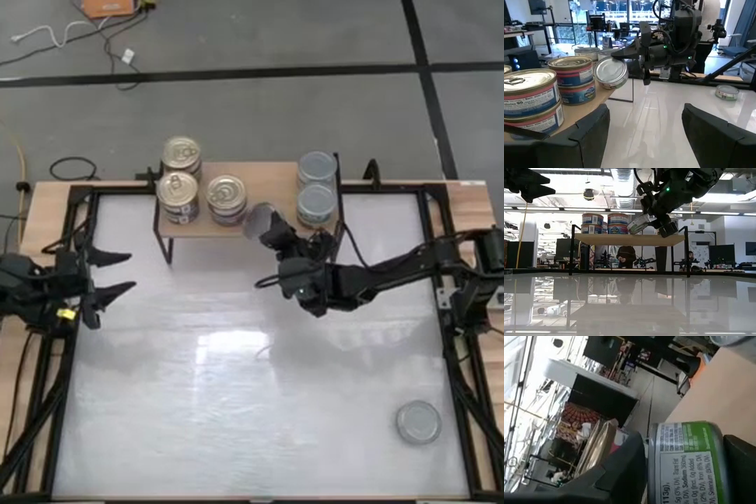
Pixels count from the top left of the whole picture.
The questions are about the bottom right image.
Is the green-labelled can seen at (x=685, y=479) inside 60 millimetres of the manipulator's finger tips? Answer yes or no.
Yes.
